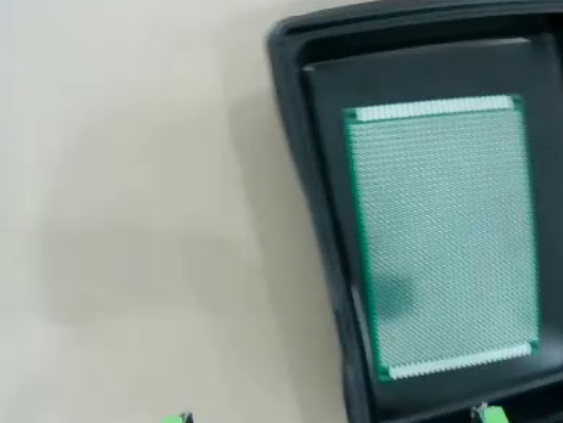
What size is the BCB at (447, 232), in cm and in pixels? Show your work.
Physical size ≈ 12.2 cm
Edges: (432, 100), (463, 368)
Apparent size = √((463 − 432)² + (368 − 100)²) = 270 px
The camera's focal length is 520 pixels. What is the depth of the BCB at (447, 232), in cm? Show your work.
Depth = focal length × physical size ÷ apparent size = 520 × 12.2 ÷ 270 = 23.5 cm
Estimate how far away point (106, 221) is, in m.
0.208
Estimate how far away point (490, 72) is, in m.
0.210
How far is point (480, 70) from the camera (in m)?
0.210
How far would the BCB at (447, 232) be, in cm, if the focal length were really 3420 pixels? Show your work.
Depth = focal length × physical size ÷ apparent size = 3420 × 12.2 ÷ 270 = 154.5 cm
